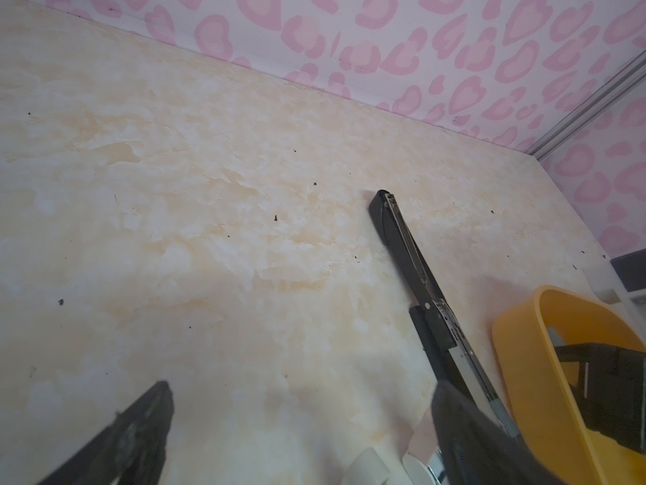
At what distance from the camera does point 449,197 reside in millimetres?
463

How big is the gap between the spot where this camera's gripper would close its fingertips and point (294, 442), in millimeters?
138

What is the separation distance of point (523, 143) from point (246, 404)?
84.2 cm

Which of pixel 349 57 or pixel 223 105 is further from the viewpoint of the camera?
pixel 349 57

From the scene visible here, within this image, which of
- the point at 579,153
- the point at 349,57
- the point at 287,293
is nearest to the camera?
the point at 287,293

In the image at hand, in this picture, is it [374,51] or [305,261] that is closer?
[305,261]

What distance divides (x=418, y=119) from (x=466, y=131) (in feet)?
0.449

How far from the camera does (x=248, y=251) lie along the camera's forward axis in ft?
0.862

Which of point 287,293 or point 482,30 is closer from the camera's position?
point 287,293

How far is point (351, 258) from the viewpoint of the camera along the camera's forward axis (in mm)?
312

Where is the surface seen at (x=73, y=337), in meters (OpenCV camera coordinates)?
(-0.174, 0.061, 0.174)

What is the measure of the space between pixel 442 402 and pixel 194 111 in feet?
1.222

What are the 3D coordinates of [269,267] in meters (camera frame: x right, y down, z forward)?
(-0.054, 0.023, 0.263)

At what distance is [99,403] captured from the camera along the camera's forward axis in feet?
0.536

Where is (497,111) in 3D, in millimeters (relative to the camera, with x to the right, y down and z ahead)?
(382, -271, 635)

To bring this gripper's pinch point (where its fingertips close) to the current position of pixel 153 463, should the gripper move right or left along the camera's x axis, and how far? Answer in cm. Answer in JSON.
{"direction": "left", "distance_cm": 4.3}

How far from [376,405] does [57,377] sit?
0.236m

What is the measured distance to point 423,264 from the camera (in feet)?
1.039

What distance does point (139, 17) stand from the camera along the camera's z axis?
372mm

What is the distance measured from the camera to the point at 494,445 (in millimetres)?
69

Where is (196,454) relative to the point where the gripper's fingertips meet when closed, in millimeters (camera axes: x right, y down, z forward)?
(-74, 80, 79)

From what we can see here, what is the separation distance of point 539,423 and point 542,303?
124mm

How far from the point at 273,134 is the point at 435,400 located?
1.138 ft

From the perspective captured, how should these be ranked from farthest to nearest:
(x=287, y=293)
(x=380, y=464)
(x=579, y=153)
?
(x=579, y=153) > (x=287, y=293) > (x=380, y=464)

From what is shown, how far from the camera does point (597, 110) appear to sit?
64.8 centimetres

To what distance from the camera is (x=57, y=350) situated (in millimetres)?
166

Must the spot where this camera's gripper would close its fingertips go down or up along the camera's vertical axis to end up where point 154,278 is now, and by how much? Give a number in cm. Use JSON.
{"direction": "up", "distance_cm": 2.3}
